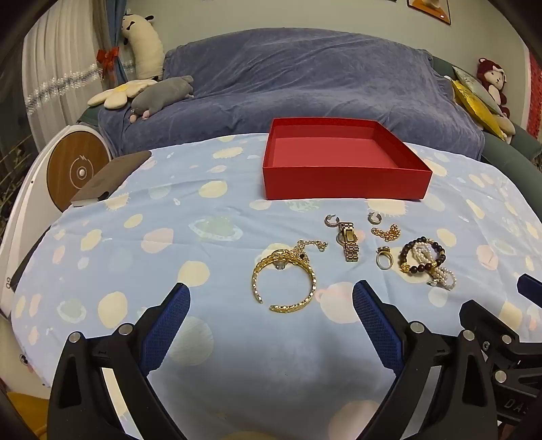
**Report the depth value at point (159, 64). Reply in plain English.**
The camera sees point (159, 64) at a depth of 1124 mm.

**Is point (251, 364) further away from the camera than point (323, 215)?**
No

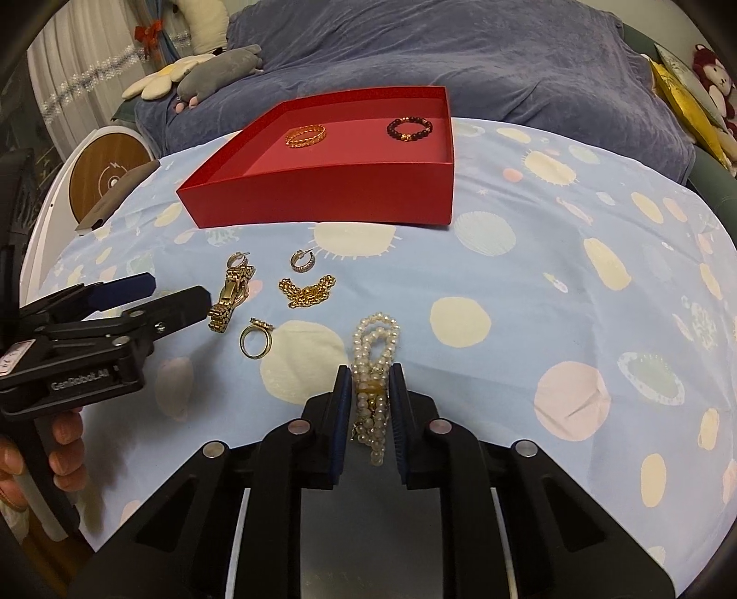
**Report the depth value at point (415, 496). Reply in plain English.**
The camera sees point (415, 496) at a depth of 102 mm.

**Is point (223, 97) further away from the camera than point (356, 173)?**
Yes

